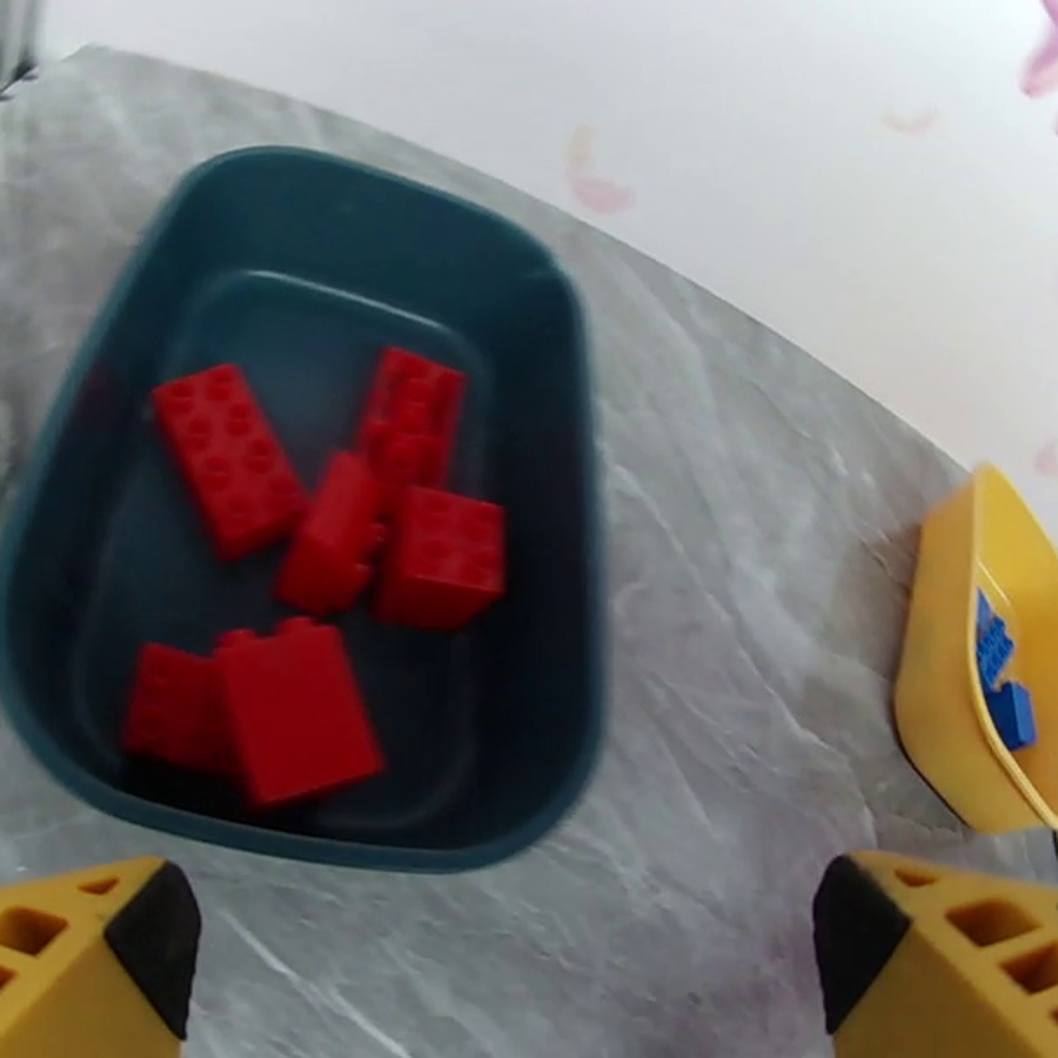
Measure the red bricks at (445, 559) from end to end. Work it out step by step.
Actual size ≈ 4.5 cm
Opposite edges: (431, 627), (460, 496)
Size in pixels = √((460 − 431)² + (627 − 496)²) = 134 px
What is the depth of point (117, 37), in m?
0.32
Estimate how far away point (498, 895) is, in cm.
22.4
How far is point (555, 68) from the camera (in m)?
0.35
